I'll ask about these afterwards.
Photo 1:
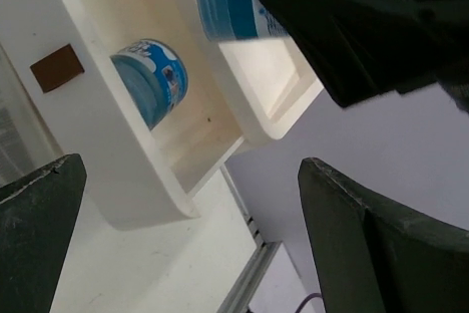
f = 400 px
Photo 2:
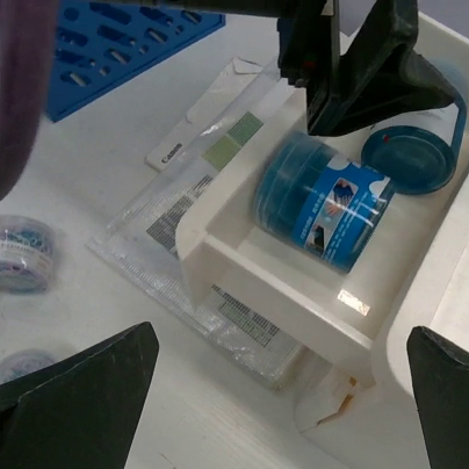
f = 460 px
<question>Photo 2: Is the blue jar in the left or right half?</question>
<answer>Right</answer>
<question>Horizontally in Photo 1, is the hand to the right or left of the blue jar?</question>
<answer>Right</answer>
